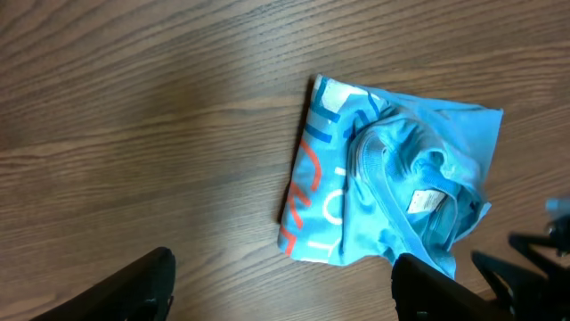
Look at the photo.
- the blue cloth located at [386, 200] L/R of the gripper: right
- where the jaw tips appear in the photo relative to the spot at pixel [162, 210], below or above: below
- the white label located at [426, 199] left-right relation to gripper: right
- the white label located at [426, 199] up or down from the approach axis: down
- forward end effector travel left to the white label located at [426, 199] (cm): 19
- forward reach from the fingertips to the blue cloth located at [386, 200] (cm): 17
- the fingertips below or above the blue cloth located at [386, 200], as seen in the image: below
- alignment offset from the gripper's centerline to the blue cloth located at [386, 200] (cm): 10 right / 9 down
